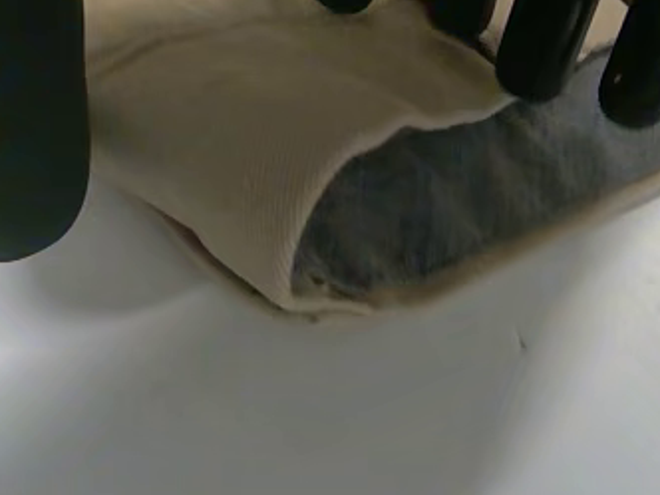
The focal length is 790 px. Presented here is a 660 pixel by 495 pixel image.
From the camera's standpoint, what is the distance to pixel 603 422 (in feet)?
0.443

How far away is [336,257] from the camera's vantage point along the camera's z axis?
0.455 ft

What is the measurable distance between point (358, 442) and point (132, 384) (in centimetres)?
3.4

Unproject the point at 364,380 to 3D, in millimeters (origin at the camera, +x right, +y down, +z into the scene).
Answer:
(6, 21, 126)

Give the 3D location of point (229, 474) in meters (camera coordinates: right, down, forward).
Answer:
(-0.014, 0.031, 0.110)

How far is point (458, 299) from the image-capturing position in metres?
0.142

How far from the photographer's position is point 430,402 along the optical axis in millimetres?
127

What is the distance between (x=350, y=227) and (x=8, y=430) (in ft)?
0.215

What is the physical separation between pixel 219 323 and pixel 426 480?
39 millimetres

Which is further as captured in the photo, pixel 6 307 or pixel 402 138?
pixel 402 138

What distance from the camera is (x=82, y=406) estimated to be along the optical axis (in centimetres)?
11.0

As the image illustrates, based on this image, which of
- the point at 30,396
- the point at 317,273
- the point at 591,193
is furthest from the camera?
the point at 591,193

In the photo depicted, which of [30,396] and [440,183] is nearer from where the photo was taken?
[30,396]

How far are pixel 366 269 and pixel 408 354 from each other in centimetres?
1.7

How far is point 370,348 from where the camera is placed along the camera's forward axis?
130mm

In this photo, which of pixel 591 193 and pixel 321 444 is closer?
pixel 321 444

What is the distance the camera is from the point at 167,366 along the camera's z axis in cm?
11.8

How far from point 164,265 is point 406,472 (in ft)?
0.162

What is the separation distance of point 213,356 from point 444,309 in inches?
1.67

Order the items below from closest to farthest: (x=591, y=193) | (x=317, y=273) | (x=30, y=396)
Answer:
(x=30, y=396) → (x=317, y=273) → (x=591, y=193)

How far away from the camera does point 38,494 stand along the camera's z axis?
0.102 metres

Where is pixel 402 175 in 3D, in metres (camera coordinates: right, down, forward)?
(0.015, -0.014, 0.156)

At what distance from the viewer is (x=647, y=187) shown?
181 mm
